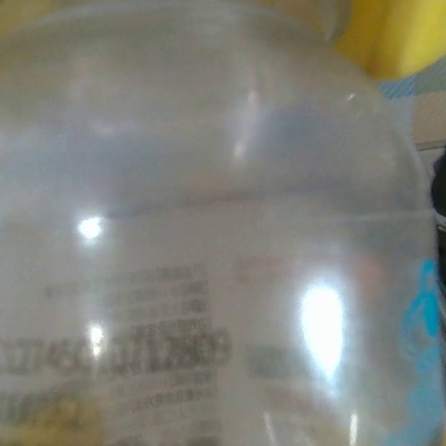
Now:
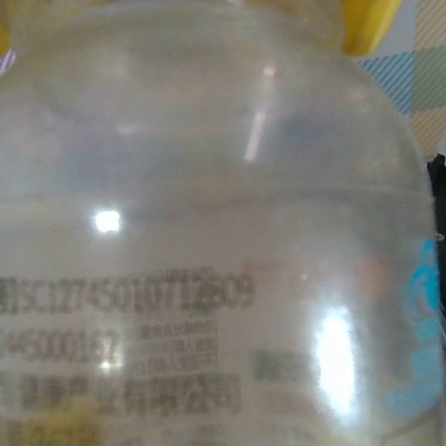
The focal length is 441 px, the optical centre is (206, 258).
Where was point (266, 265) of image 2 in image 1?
moved
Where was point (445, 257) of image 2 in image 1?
out of view
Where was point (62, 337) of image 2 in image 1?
moved
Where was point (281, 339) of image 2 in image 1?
moved
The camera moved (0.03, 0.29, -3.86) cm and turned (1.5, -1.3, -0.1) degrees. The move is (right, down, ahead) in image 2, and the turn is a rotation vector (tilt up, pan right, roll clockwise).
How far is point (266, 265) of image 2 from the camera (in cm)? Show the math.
Same point in image 1: it moved, so can't triangulate
Depth by eye ~ 4.4 cm
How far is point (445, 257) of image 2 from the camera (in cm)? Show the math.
Same point in image 1: out of view, so can't triangulate
Depth by eye ~ 39.7 cm
